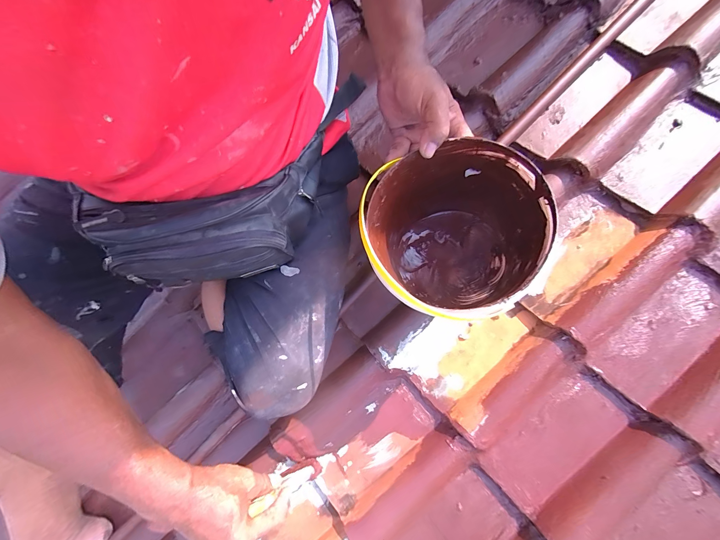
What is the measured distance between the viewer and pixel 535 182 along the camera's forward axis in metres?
0.33

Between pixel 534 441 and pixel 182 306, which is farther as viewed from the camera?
pixel 182 306

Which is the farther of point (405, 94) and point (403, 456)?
point (403, 456)

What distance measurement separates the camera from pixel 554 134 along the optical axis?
0.55 metres

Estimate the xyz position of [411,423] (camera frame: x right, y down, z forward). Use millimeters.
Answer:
(89, 265, 530)

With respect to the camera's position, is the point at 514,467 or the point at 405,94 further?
the point at 514,467

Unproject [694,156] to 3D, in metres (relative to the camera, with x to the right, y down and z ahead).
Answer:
(0.534, -0.181, 0.488)

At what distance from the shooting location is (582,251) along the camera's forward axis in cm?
50.9

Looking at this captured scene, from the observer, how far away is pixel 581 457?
458 mm

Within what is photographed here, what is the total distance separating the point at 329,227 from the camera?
43.7 centimetres

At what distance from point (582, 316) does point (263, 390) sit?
476 millimetres

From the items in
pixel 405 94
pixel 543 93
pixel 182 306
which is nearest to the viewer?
pixel 405 94

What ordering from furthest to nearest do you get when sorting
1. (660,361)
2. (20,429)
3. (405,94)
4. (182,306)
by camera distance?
1. (182,306)
2. (660,361)
3. (405,94)
4. (20,429)

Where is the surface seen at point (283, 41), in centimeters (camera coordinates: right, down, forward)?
(-4.9, -14.7, 19.6)

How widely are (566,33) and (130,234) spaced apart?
2.513 feet

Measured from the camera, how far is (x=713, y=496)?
1.426 feet

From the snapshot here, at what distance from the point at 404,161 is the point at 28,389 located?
42.3 centimetres

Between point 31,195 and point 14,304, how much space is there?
215mm

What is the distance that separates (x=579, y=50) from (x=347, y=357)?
0.71 metres

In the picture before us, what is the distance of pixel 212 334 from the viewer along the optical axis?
0.45m

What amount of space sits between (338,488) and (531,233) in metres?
0.51

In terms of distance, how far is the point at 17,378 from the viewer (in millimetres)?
257

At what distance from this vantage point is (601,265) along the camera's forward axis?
1.622 ft
